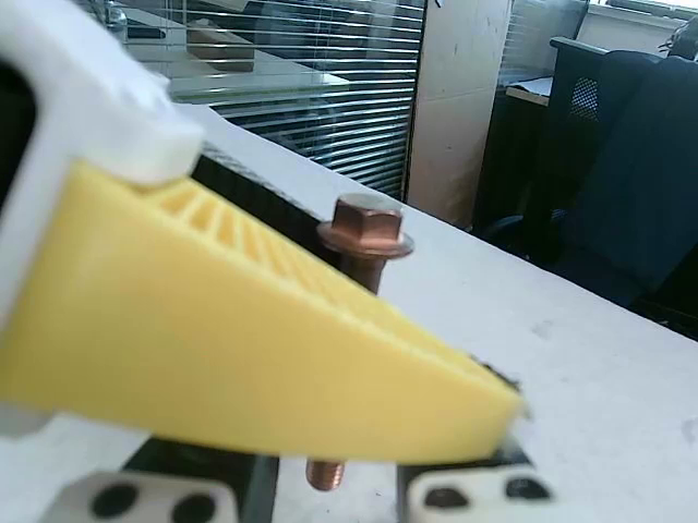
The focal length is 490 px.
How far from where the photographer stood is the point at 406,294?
40.6 cm

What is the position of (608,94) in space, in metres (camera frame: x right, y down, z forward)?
(0.321, -0.216, 0.635)

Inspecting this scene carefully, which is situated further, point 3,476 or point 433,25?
point 433,25

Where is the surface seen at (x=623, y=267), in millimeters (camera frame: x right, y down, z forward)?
(358, 8, 668)

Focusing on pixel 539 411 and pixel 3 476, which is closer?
pixel 3 476

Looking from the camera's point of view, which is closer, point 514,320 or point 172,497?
point 172,497

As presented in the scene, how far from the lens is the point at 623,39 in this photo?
1974mm

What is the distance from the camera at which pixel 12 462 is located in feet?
0.748

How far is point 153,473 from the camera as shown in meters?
0.076

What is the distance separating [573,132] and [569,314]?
0.423 meters

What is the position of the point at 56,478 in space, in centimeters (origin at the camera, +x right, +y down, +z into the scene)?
(-13.8, 9.9, 22.4)

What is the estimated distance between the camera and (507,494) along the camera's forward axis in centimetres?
7.4

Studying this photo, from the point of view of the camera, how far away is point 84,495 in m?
0.071

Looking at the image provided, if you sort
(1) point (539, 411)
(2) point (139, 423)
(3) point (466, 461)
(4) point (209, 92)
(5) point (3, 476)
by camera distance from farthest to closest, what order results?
(4) point (209, 92), (1) point (539, 411), (5) point (3, 476), (3) point (466, 461), (2) point (139, 423)

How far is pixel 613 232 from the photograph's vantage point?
0.656 meters

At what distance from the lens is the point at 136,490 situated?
72 mm

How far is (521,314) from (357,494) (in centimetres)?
22.9

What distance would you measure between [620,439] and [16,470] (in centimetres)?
33.1

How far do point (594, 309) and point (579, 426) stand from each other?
157mm

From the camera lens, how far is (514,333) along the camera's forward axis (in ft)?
1.255

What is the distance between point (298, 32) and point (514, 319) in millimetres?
1008

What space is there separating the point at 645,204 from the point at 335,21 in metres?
0.906

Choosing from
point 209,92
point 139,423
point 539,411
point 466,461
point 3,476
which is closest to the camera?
point 139,423
